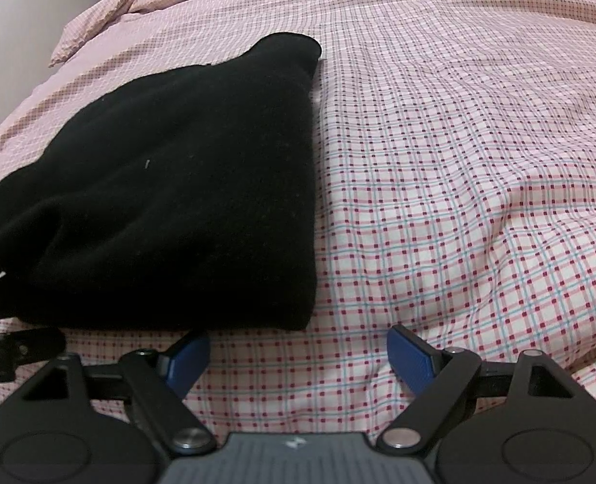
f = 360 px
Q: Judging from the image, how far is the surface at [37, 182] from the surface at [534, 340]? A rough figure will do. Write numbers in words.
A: Twenty-four centimetres
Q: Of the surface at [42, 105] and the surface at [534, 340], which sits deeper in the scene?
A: The surface at [42, 105]
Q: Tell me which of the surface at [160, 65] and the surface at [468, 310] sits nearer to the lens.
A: The surface at [468, 310]
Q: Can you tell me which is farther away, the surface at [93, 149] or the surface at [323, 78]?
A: The surface at [323, 78]
